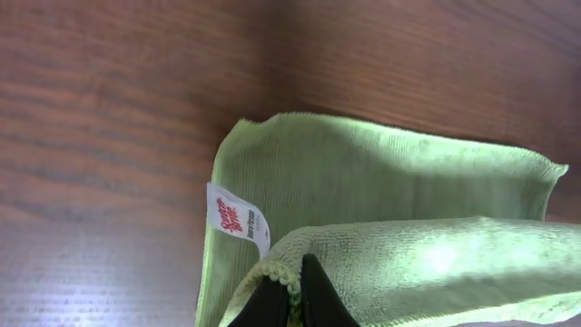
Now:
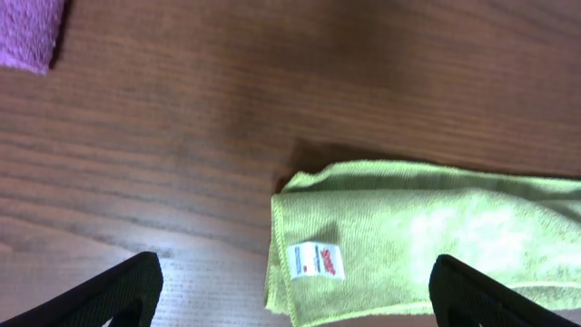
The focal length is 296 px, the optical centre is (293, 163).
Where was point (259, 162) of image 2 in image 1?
[199, 108]
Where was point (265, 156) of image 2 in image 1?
[206, 103]
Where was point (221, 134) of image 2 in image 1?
[154, 75]
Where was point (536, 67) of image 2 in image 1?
[462, 40]
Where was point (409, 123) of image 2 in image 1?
[356, 81]
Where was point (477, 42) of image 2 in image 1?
[413, 11]
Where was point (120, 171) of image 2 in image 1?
[18, 108]
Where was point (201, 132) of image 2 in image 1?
[129, 70]
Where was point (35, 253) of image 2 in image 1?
out of view
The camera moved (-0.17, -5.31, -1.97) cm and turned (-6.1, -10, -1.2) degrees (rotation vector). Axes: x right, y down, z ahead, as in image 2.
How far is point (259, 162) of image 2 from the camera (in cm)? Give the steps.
Same point in image 1: (199, 108)
Lens distortion: small
Corrected for the turn = (199, 108) rotated by (6.1, 10, 1.2) degrees = (253, 76)
Shift in y = 76 − 162 = -86 px
Pixels from centre = 76 − 163 = -87 px
Depth = (focal length × move down − pixels from centre × move ahead) / shift = (296 × (-5.31) − (-87) × (-1.97)) / (-86) = (-1571.76 − 171.39) / (-86) = -1743.15 / (-86) = 20.3 cm
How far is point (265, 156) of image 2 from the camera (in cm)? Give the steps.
Same point in image 1: (206, 103)
Lens distortion: small
Corrected for the turn = (206, 103) rotated by (6.1, 10, 1.2) degrees = (260, 71)
Shift in y = 71 − 156 = -85 px
Pixels from centre = 71 − 163 = -92 px
Depth = (focal length × move down − pixels from centre × move ahead) / shift = (296 × (-5.31) − (-92) × (-1.97)) / (-85) = (-1571.76 − 181.24) / (-85) = -1753 / (-85) = 20.6 cm
